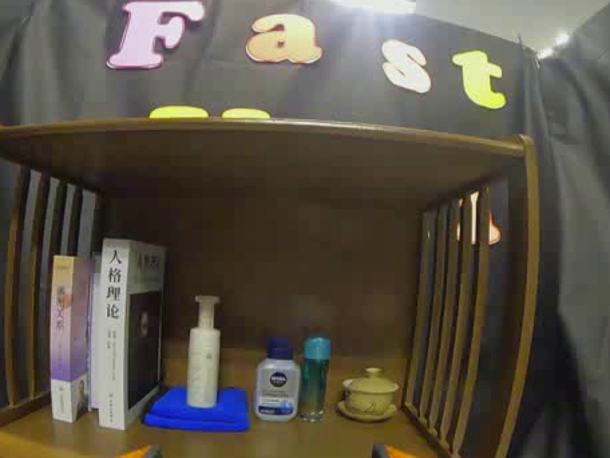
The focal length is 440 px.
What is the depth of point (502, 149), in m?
0.344
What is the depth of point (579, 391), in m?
0.822
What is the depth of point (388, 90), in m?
1.063
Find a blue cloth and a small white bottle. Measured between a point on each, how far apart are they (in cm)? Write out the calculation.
Blue cloth: at (221, 418), depth: about 53.7 cm
Small white bottle: at (204, 338), depth: about 59.0 cm
Offset across the image: about 11.7 cm
Depth offset = 59.0 - 53.7 = 5.3 cm
Total distance = sqrt(offset across the image^2 + depth offset^2) = sqrt(11.7^2 + 5.3^2) = 12.8 cm
